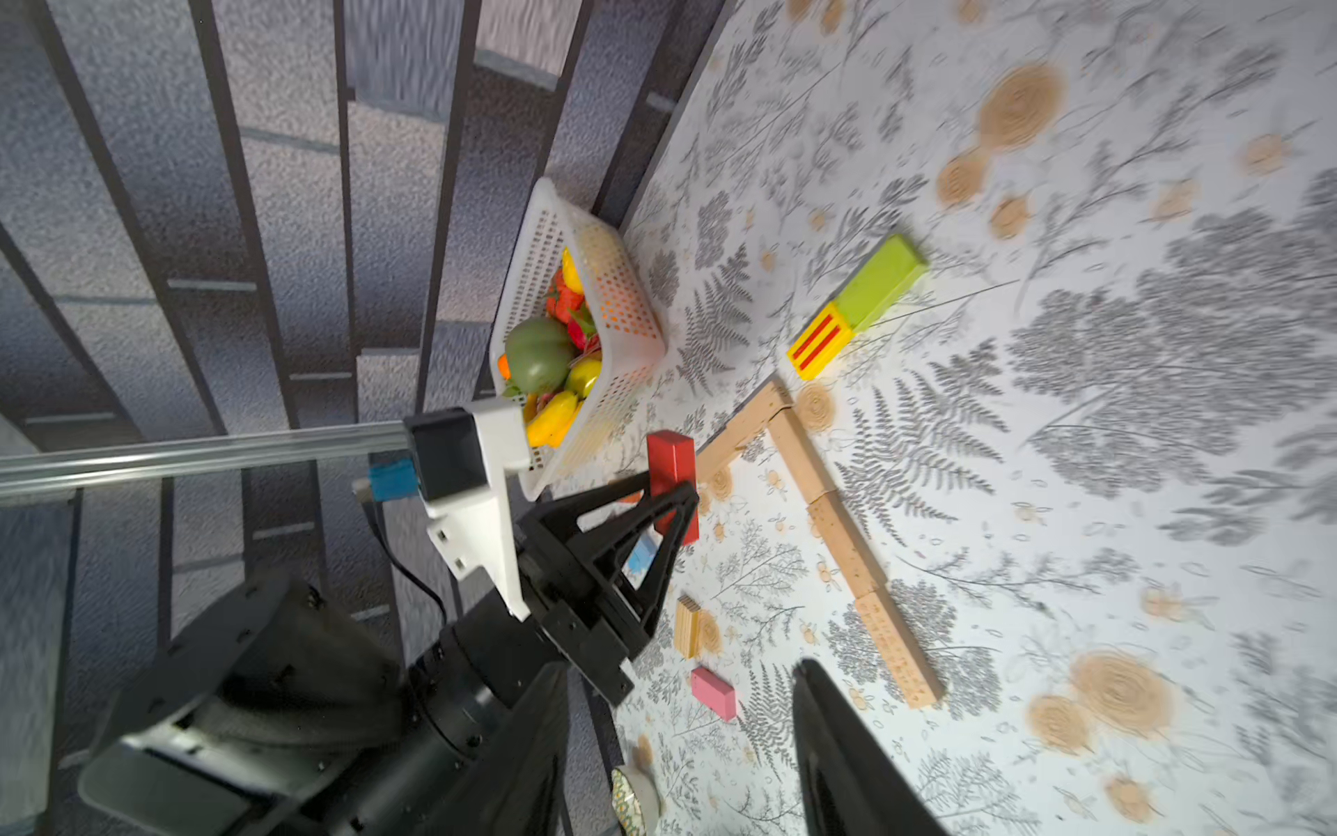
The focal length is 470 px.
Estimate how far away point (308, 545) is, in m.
0.733
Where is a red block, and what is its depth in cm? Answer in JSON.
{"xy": [670, 451], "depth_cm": 26.9}
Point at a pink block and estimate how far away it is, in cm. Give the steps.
Position in the image: (712, 692)
Edge pixels: (692, 675), (736, 710)
Size in the image = sqrt((736 - 692)**2 + (710 - 675)**2) = 56 px
Physical size ~ 6.1 cm
Distance from the camera = focal length * physical size / size in the image = 470 * 6.1 / 56 = 51.2 cm
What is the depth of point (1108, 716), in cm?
25.4
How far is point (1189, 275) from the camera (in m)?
0.215
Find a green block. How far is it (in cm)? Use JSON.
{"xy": [893, 268], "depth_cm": 31.0}
